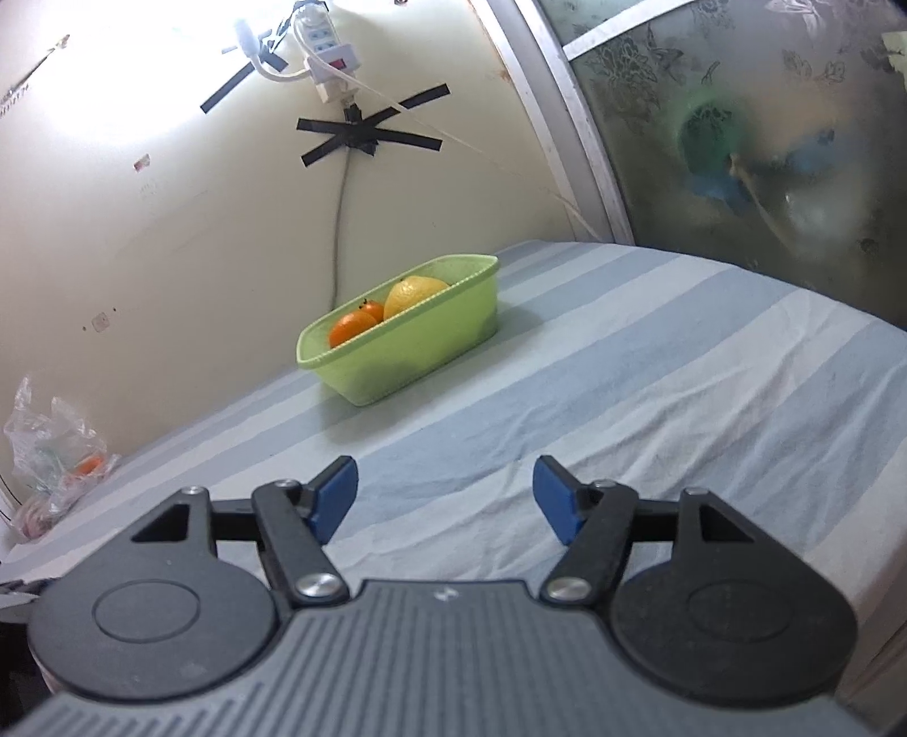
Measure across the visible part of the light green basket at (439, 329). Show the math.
Physical span ~ 13.8 cm
Edge pixels: (318, 374), (495, 280)
Apparent span = sqrt((495 - 318)**2 + (374 - 280)**2) = 200 px
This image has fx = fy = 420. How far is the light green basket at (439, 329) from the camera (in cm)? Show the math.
Distance from the camera = focal length * physical span / apparent span = 420 * 13.8 / 200 = 29.0 cm
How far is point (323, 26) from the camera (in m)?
0.401
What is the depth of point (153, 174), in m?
0.445
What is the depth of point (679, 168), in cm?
40.3
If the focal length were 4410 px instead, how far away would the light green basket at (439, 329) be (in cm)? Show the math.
Distance from the camera = focal length * physical span / apparent span = 4410 * 13.8 / 200 = 304.3 cm
